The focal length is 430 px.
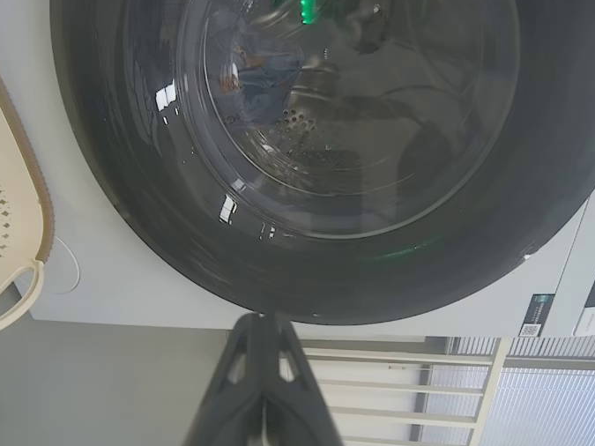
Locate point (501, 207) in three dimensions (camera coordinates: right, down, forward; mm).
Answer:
(181, -13, 389)

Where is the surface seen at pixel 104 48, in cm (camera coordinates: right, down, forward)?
(-15.4, -13.9, 33.9)

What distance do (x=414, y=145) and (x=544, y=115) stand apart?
0.105m

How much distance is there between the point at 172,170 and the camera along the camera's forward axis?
0.391m

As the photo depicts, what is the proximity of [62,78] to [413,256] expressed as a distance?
13.90 inches

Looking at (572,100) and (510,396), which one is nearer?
(572,100)

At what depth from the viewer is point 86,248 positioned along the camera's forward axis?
0.485m

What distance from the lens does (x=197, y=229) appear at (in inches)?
16.12

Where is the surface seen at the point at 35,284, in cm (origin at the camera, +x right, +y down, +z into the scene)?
(-26.4, 6.2, 41.3)

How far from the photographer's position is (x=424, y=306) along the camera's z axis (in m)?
0.428

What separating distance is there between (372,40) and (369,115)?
6.5cm

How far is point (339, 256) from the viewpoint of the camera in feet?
1.411

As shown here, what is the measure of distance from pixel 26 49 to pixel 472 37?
386 millimetres

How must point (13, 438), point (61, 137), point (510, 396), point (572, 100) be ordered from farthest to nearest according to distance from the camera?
point (510, 396) > point (13, 438) > point (61, 137) > point (572, 100)

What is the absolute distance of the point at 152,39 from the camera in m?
0.353

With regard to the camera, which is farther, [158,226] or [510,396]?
[510,396]

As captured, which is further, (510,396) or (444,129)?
(510,396)

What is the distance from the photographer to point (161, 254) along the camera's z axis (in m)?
0.424

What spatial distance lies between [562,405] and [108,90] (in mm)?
836

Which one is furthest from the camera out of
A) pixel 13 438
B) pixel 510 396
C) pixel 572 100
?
pixel 510 396

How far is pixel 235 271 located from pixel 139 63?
206 millimetres

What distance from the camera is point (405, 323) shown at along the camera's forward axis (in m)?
0.495

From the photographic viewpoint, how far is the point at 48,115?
1.334 ft
